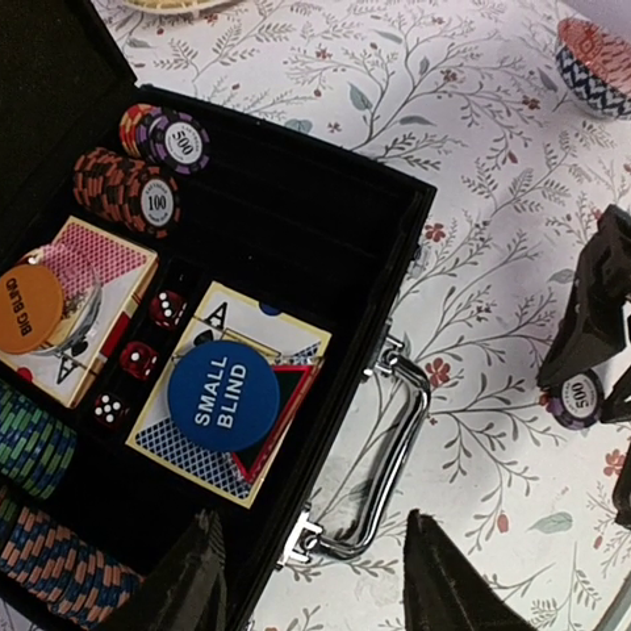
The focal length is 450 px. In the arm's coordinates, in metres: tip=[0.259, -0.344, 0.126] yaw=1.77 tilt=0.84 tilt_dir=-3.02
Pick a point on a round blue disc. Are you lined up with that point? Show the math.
Round blue disc: at (222, 389)
Going straight down, the gripper lands at: (296, 512)
Error right in the picture ≈ -0.032 m
Error up in the picture ≈ 0.051 m
Picture right, in the arm's axes = (cos(yaw), sin(yaw)) = (cos(1.77), sin(1.77)) = (-0.198, 0.980)
Picture up, in the arm's axes = (-sin(yaw), cos(yaw)) = (-0.980, -0.198)
Move = error right × picture right + error up × picture up = -0.032 × (-0.198, 0.980) + 0.051 × (-0.980, -0.198) = (-0.044, -0.041) m
Goal = tip + move = (0.259, -0.344) + (-0.044, -0.041) = (0.215, -0.385) m
Length of the move = √((-0.044)² + (-0.041)²) = 0.060 m
Lined up (within 0.02 m)? 0.060 ≥ 0.02, so no
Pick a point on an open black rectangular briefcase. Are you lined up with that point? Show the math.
Open black rectangular briefcase: at (418, 212)
Going straight down, the gripper lands at: (296, 512)
Error right in the picture ≈ 0.064 m
Error up in the picture ≈ 0.149 m
Picture right, in the arm's axes = (cos(yaw), sin(yaw)) = (cos(1.77), sin(1.77)) = (-0.198, 0.980)
Picture up, in the arm's axes = (-sin(yaw), cos(yaw)) = (-0.980, -0.198)
Move = error right × picture right + error up × picture up = 0.064 × (-0.198, 0.980) + 0.149 × (-0.980, -0.198) = (-0.159, 0.033) m
Goal = tip + move = (0.259, -0.344) + (-0.159, 0.033) = (0.100, -0.311) m
Length of the move = √((-0.159)² + 0.033²) = 0.162 m
Lined up (within 0.02 m)? 0.162 ≥ 0.02, so no
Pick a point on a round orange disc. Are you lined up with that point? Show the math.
Round orange disc: at (23, 309)
Going straight down, the gripper lands at: (296, 512)
Error right in the picture ≈ -0.139 m
Error up in the picture ≈ 0.085 m
Picture right, in the arm's axes = (cos(yaw), sin(yaw)) = (cos(1.77), sin(1.77)) = (-0.198, 0.980)
Picture up, in the arm's axes = (-sin(yaw), cos(yaw)) = (-0.980, -0.198)
Move = error right × picture right + error up × picture up = -0.139 × (-0.198, 0.980) + 0.085 × (-0.980, -0.198) = (-0.056, -0.153) m
Goal = tip + move = (0.259, -0.344) + (-0.056, -0.153) = (0.203, -0.497) m
Length of the move = √((-0.056)² + (-0.153)²) = 0.163 m
Lined up (within 0.02 m)? 0.163 ≥ 0.02, so no
